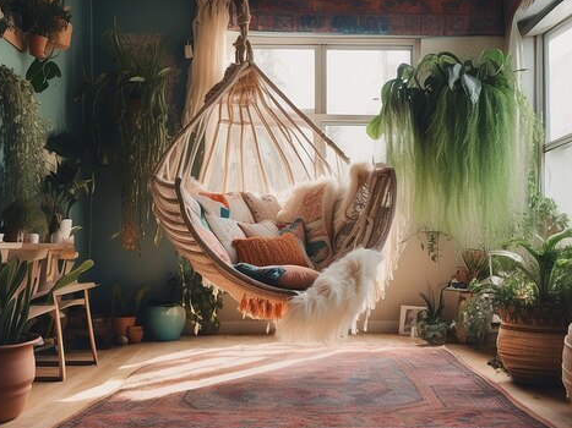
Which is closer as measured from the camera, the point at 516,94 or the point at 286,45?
the point at 516,94

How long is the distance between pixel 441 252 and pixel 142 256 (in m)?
2.05

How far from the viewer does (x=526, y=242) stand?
9.10 feet

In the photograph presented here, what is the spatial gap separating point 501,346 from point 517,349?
0.29ft

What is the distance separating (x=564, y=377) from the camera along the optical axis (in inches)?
87.1

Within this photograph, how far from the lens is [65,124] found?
393 centimetres

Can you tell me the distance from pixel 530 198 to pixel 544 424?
204 centimetres

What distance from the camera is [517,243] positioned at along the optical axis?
2.84 m

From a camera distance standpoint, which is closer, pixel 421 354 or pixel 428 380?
pixel 428 380

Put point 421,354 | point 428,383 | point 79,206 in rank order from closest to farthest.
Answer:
point 428,383, point 421,354, point 79,206

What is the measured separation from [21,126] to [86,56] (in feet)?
4.84

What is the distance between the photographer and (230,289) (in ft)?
8.77

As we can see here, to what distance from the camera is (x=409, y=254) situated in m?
4.35

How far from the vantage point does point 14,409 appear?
220 cm

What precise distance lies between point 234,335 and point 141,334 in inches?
24.8

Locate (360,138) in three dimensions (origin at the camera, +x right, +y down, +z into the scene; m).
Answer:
(0.53, -0.54, 4.46)

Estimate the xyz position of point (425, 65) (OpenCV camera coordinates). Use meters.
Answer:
(0.89, -0.95, 3.99)

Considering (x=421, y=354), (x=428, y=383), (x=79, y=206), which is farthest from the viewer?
(x=79, y=206)

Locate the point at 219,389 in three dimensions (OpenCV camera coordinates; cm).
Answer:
(-27, 73, 262)

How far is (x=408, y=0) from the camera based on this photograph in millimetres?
4356

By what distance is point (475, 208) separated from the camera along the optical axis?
381 centimetres

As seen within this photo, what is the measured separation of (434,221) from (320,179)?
93 cm
